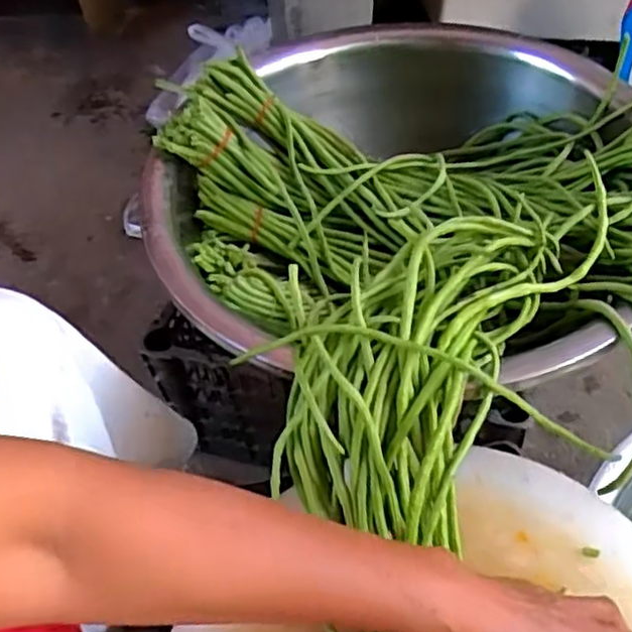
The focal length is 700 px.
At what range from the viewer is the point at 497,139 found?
91.9 cm

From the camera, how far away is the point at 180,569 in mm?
343

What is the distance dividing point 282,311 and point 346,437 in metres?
0.235

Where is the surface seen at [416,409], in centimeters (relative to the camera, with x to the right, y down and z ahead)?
(7.4, 6.7, 50.7)

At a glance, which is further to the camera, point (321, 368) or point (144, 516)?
point (321, 368)

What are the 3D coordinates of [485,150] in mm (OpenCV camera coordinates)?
(226, -220, 904)

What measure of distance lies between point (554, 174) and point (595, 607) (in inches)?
18.37

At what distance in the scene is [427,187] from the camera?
0.758 m

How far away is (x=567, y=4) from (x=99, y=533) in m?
1.401

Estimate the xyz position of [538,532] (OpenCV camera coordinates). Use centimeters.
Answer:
(18.3, 17.7, 56.5)

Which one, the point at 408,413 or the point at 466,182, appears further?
the point at 466,182

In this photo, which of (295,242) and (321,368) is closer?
(321,368)

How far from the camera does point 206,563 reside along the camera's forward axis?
1.139ft

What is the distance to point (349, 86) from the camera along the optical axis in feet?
3.051

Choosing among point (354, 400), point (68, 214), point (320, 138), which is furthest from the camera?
point (68, 214)

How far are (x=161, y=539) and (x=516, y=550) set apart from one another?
32.9 cm

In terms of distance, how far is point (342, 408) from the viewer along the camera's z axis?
0.516 meters

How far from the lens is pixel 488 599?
0.398 meters

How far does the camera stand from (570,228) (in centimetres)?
61.7

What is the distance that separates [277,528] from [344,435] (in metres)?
0.159

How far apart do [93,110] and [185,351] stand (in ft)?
2.803

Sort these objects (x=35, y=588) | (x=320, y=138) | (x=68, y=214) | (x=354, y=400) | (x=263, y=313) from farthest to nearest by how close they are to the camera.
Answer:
(x=68, y=214) → (x=320, y=138) → (x=263, y=313) → (x=354, y=400) → (x=35, y=588)

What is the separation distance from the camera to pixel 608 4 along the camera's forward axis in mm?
1363
